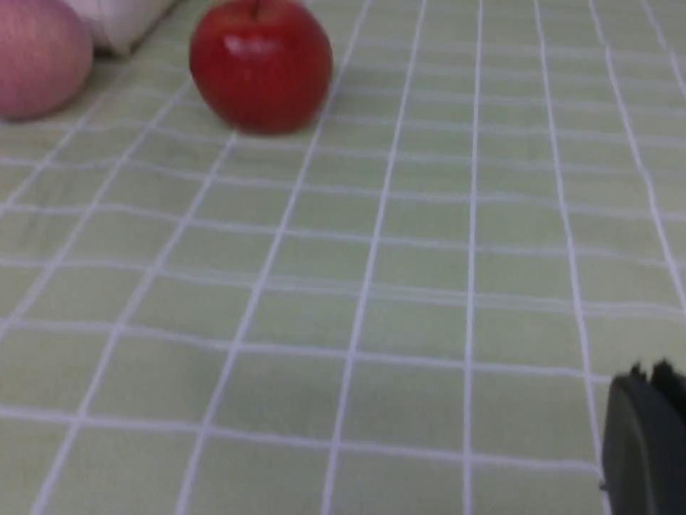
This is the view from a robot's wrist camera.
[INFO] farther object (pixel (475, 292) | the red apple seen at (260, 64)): the red apple seen at (260, 64)
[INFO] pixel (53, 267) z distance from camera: 31.0 centimetres
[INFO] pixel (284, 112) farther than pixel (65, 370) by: 11.1 centimetres
